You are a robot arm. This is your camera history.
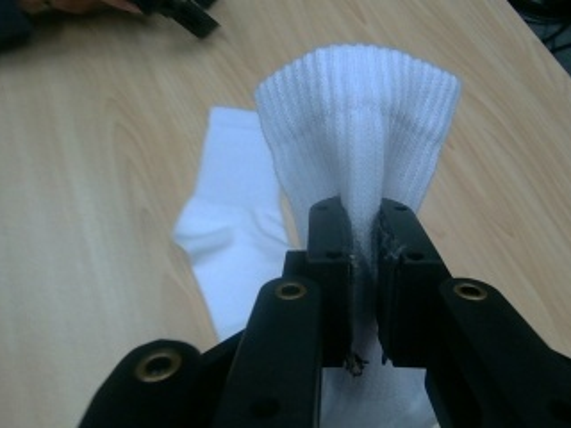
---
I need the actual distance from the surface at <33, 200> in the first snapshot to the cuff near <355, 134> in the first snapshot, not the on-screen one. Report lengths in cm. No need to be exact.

30cm

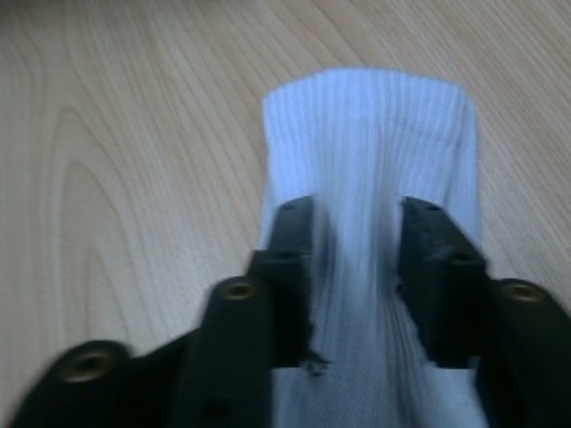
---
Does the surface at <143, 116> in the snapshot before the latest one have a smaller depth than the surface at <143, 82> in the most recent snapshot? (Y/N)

N

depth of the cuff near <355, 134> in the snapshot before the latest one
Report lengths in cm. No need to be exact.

11cm

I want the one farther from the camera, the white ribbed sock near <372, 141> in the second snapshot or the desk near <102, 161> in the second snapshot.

The desk

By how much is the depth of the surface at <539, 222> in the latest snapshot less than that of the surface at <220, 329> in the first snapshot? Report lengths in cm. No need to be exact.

17cm

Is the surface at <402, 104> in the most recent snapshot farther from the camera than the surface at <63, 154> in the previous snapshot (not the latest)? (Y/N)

N

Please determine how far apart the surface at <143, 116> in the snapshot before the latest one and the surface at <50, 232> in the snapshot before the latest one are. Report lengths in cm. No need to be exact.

12cm

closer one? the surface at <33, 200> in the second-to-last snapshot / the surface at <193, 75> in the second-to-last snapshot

The surface at <33, 200> in the second-to-last snapshot

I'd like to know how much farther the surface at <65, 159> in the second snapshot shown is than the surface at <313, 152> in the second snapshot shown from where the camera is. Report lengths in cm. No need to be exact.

4cm

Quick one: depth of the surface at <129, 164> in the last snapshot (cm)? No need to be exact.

15cm

